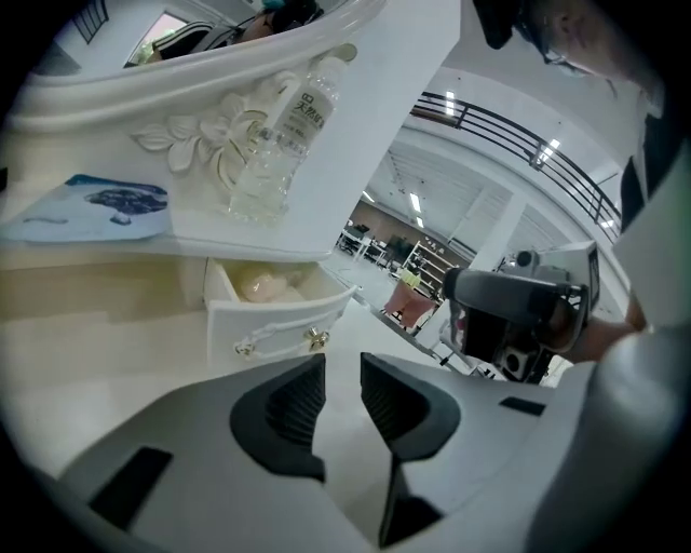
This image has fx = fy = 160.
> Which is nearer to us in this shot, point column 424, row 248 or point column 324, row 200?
Should be point column 324, row 200.
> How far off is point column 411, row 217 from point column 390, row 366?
They're about 191.0 inches apart.
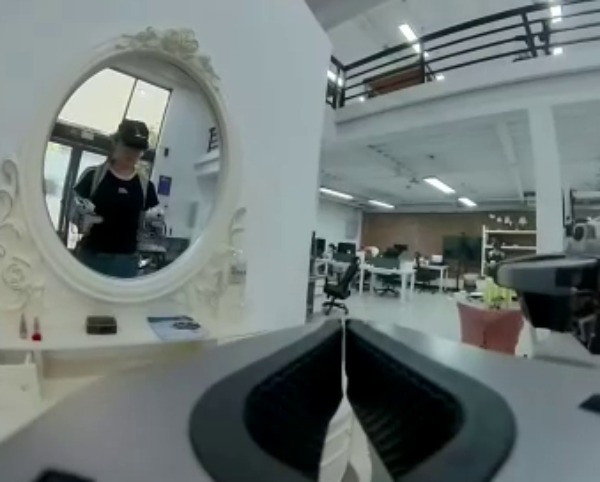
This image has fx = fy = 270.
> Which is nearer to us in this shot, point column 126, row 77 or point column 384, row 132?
Should be point column 126, row 77.
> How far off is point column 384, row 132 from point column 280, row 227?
They're about 99.2 inches apart.
